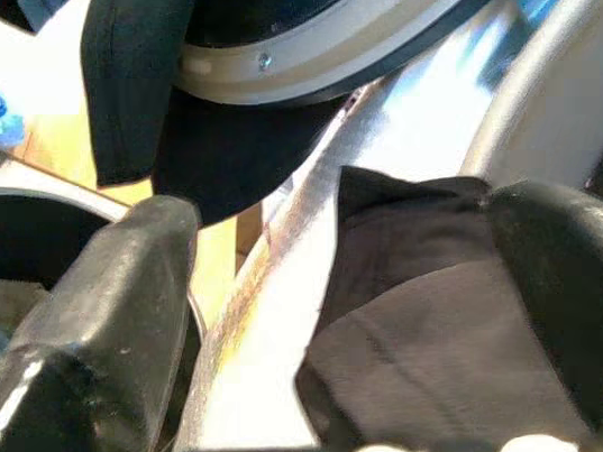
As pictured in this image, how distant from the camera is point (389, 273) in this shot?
170 millimetres

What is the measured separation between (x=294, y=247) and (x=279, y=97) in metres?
0.096

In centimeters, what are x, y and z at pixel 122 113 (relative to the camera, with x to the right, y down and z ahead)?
(-8.8, -5.5, 22.6)

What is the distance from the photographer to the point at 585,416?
7.3 cm

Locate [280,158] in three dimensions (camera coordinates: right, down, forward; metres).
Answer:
(-0.015, -0.047, 0.318)

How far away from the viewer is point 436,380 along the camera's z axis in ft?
0.391

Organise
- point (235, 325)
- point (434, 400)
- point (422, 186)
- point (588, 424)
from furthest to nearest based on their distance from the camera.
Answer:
point (235, 325) > point (422, 186) > point (434, 400) > point (588, 424)

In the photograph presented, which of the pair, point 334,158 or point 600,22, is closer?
point 600,22

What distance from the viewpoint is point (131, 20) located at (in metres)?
0.207

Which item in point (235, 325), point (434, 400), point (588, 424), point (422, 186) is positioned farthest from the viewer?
point (235, 325)

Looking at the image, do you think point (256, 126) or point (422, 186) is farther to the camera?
point (256, 126)

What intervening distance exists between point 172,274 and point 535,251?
0.225ft

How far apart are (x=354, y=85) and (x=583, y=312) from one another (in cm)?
21.4

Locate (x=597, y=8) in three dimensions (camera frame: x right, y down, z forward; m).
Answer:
(0.123, -0.090, 0.186)

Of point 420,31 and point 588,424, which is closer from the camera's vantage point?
point 588,424

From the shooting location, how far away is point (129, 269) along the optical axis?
0.066 metres

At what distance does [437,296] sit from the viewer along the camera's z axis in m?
0.143

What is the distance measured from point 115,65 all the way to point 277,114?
115 mm

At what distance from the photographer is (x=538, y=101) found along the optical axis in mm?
200

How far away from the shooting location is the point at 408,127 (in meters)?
0.239

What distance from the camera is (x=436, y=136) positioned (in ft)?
0.749

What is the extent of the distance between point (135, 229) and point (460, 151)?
181 millimetres

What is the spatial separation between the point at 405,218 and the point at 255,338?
0.321 feet
